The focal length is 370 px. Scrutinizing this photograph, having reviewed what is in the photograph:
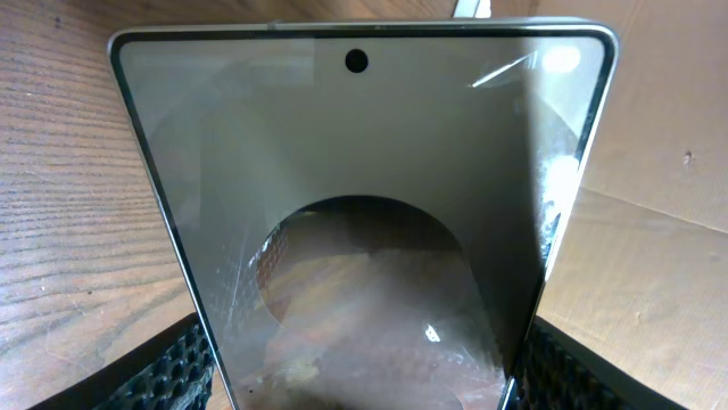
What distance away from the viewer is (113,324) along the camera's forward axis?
0.731 feet

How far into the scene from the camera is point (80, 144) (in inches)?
6.77

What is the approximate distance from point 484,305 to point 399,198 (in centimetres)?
3.5

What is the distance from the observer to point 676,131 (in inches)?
27.83

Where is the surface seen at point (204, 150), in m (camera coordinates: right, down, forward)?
(-0.031, -0.011, 0.071)

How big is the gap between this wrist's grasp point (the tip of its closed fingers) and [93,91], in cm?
16.9

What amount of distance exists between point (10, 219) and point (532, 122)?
21.0 centimetres

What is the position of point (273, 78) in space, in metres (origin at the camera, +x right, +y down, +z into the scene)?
(-0.017, -0.023, 0.066)

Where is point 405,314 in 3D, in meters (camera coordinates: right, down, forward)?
(0.009, 0.026, 0.089)

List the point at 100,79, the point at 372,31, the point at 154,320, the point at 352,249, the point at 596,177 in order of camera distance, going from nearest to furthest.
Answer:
1. the point at 372,31
2. the point at 352,249
3. the point at 100,79
4. the point at 154,320
5. the point at 596,177

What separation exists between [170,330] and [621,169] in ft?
2.92

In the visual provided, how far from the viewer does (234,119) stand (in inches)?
2.71

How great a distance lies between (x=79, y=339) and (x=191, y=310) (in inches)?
2.91

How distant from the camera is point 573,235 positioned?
31.87 inches

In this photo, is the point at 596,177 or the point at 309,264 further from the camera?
the point at 596,177

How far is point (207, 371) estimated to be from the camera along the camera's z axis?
0.10 m

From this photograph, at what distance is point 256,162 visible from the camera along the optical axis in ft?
0.24

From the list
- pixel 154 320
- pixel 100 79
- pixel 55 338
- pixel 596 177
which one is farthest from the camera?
pixel 596 177

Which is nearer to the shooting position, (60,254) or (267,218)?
(267,218)

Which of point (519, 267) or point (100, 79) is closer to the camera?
point (519, 267)

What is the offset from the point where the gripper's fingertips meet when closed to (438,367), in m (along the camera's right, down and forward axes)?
(0.019, 0.008, 0.000)

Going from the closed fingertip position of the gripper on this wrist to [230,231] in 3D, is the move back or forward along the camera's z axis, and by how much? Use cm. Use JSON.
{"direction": "back", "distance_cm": 1.7}

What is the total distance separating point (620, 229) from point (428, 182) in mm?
864

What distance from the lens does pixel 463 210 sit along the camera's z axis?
77 mm

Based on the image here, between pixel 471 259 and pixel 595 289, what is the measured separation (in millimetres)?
870

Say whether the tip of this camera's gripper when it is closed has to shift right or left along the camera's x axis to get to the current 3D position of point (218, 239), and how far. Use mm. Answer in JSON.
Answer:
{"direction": "left", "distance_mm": 31}

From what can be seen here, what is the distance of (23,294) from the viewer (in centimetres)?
17.6
